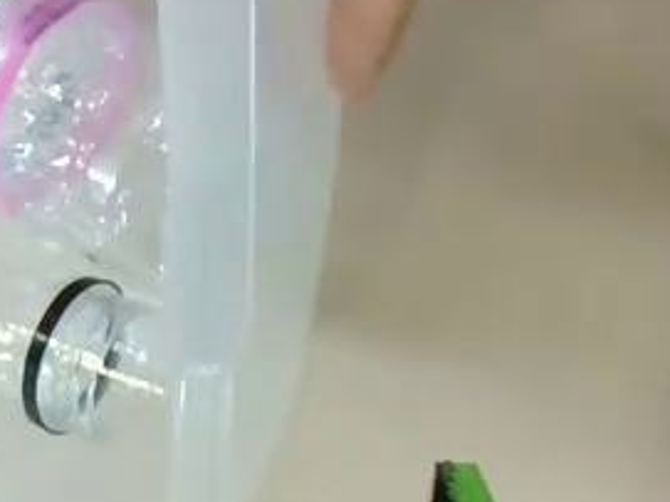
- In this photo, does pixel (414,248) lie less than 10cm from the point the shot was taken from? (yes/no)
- no
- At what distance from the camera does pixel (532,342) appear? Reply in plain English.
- The camera is 32.4cm from pixel (532,342).
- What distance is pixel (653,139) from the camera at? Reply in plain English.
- That's 27.8cm.
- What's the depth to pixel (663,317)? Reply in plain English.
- It's roughly 30.0cm from the lens.
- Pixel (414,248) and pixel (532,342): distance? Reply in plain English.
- Close to 5.6cm.
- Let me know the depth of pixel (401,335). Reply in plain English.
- Looks like 34.3cm.
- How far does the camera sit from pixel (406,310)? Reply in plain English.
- Estimated at 33.9cm.
